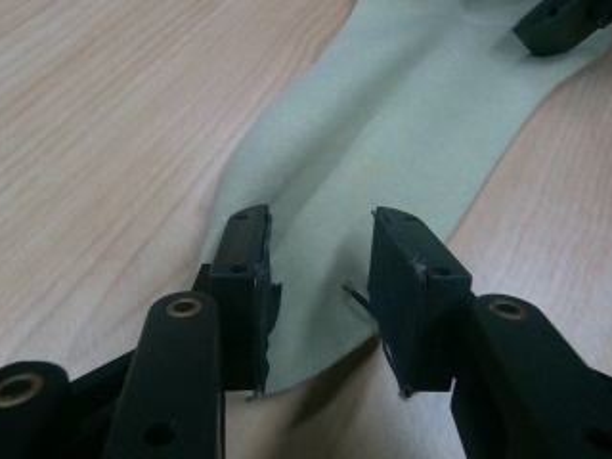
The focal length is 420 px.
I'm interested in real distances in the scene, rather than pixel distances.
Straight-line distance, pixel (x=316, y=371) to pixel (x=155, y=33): 0.135 meters.
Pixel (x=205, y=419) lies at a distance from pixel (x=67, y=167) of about 0.106 meters.
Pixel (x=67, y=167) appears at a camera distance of 0.124 meters.
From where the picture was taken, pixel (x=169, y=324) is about 0.064 meters away.
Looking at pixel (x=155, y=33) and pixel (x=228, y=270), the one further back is pixel (x=155, y=33).
